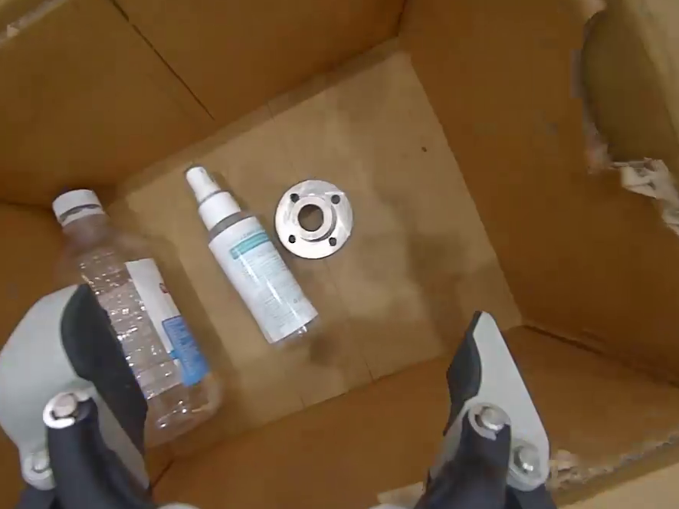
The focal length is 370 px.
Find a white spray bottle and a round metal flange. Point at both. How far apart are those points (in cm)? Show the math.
White spray bottle: at (250, 259), depth ≈ 24.2 cm
Round metal flange: at (314, 217), depth ≈ 26.8 cm
Gap across the image ≈ 5.5 cm
Depth gap = 26.8 − 24.2 = 2.6 cm
Straight-line distance = √(gap across the image² + depth gap²) = √(5.5² + 2.6²) = 6.1 cm
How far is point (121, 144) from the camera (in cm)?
24.2
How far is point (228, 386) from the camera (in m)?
0.291
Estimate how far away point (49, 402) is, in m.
0.077
